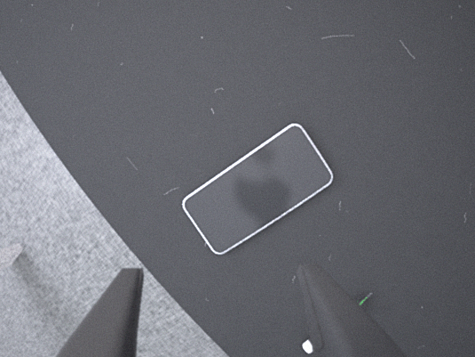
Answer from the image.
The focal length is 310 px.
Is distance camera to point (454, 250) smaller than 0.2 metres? no
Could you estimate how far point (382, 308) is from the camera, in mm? Depth: 311 millimetres.
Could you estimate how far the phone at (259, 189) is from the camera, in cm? Looks like 30.5 centimetres.
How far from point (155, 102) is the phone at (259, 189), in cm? 14.2 centimetres or so.
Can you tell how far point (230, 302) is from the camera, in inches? Its depth is about 12.8 inches.
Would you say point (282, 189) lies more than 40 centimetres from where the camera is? no
